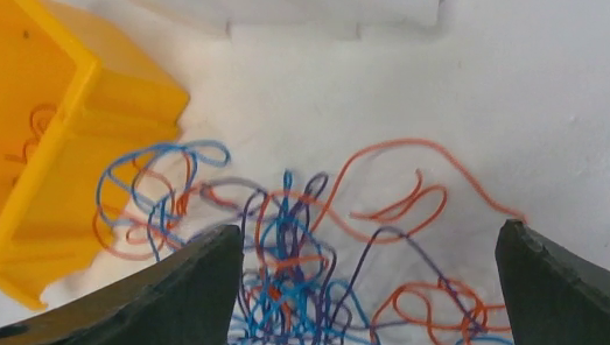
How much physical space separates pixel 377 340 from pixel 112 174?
0.19 meters

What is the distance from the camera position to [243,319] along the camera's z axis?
300 millimetres

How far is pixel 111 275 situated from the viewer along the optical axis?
14.22 inches

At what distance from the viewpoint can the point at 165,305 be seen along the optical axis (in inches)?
3.90

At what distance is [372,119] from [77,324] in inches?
8.21

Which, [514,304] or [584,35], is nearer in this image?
[514,304]

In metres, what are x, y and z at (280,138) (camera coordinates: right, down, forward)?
(-0.014, -0.021, 0.299)

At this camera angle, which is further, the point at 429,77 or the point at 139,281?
the point at 429,77

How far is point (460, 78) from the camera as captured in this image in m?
0.25

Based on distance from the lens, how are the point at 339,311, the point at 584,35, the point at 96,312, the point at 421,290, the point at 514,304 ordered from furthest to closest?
1. the point at 339,311
2. the point at 421,290
3. the point at 584,35
4. the point at 514,304
5. the point at 96,312

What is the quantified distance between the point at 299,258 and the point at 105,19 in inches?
9.14

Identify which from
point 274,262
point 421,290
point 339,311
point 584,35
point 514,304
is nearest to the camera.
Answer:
point 514,304

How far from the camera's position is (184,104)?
0.33m

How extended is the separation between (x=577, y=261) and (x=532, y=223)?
0.435ft

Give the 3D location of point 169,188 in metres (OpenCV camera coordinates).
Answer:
(-0.087, 0.010, 0.337)

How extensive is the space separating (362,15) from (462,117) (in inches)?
2.87

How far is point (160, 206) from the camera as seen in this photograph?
13.44 inches

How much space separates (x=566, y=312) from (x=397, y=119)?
18.1 centimetres

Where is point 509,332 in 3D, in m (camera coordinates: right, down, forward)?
(0.096, 0.076, 0.227)

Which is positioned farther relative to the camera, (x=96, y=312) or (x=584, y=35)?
(x=584, y=35)

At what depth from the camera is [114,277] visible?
359 millimetres

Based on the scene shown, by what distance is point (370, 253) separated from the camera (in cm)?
26.6

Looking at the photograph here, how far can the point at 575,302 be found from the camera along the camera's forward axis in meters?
0.09
